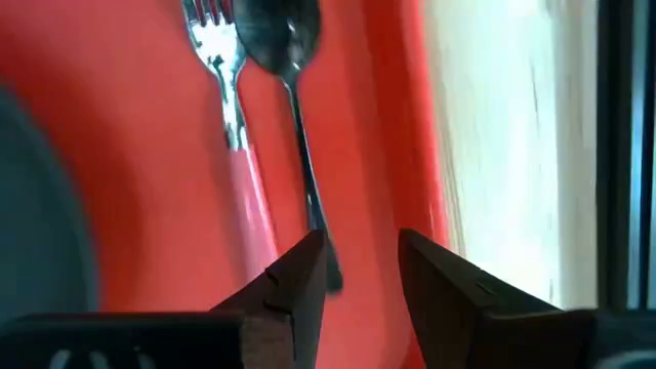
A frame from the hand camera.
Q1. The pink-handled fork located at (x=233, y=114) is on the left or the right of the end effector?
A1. left

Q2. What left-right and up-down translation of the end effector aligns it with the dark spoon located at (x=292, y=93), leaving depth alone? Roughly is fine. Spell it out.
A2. left three centimetres, then up four centimetres

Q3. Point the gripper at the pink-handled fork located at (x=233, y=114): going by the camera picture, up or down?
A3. up

